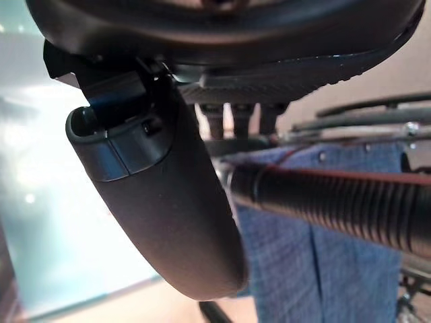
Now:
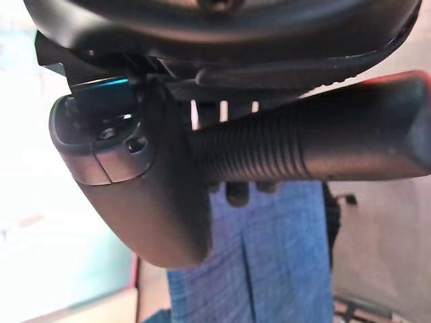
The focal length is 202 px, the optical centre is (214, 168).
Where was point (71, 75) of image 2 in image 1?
on the gripper
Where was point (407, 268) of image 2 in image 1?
out of view
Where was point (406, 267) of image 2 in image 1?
out of view
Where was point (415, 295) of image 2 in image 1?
out of view
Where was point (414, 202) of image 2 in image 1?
out of view
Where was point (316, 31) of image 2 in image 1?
on the gripper
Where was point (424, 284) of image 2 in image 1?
out of view
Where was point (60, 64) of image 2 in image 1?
on the gripper
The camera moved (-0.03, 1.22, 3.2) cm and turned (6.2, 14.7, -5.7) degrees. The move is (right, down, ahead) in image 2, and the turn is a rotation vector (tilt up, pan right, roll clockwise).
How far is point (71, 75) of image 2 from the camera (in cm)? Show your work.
Same point in image 1: it moves with the camera, so can't triangulate
Depth by eye ≈ 5.3 cm
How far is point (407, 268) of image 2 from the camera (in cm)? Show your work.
Same point in image 1: out of view, so can't triangulate
Depth by eye ≈ 61.0 cm
